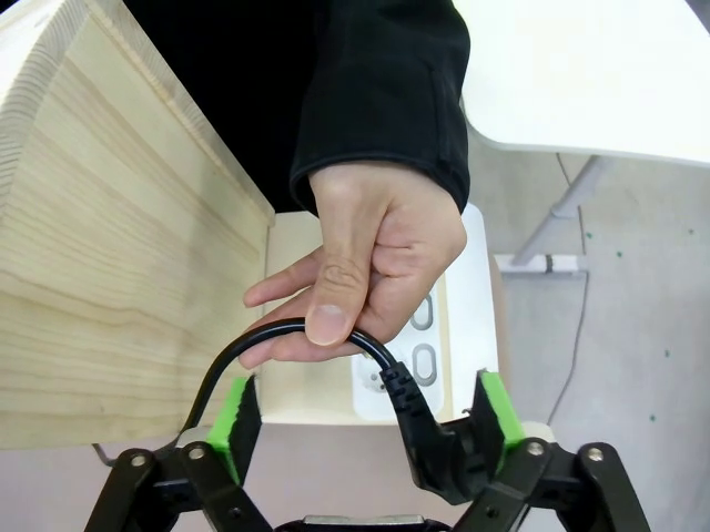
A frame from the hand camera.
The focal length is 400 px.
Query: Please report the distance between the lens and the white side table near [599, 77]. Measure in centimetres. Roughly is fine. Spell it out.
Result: forty-seven centimetres
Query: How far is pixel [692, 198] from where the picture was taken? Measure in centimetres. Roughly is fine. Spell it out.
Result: one hundred twenty-eight centimetres
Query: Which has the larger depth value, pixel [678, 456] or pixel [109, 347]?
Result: pixel [678, 456]
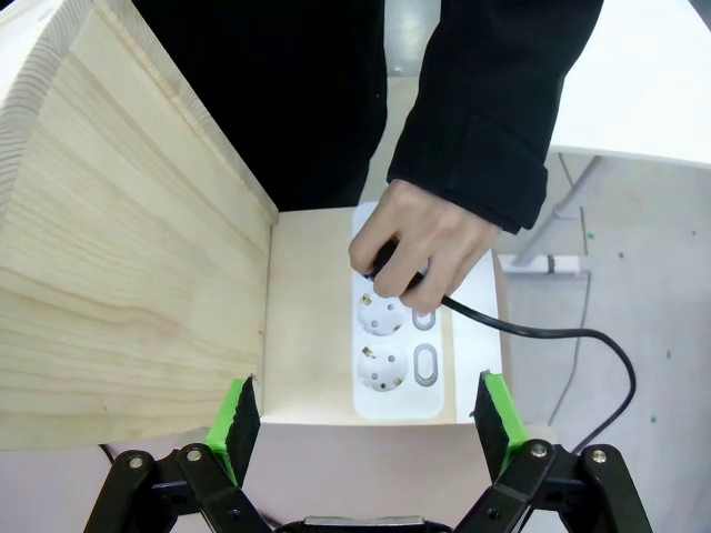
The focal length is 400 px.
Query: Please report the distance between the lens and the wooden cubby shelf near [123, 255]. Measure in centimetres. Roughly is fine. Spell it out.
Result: sixteen centimetres
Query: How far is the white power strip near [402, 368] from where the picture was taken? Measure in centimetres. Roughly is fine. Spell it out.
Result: twenty-nine centimetres
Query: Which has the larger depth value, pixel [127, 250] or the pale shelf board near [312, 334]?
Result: the pale shelf board near [312, 334]
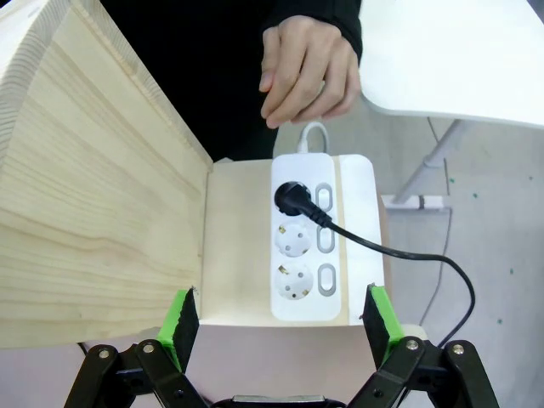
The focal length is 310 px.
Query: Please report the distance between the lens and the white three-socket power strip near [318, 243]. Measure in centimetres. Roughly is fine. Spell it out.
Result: thirty centimetres
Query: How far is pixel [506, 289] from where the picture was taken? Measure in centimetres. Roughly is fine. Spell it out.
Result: one hundred twelve centimetres
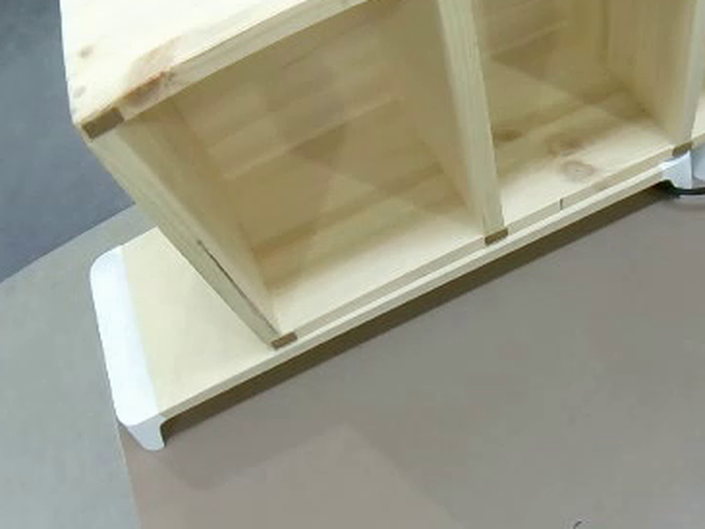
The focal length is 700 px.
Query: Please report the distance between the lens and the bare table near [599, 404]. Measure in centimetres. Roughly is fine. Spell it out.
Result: fifty-three centimetres
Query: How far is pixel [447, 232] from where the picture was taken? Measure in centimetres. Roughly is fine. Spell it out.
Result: fifty-seven centimetres
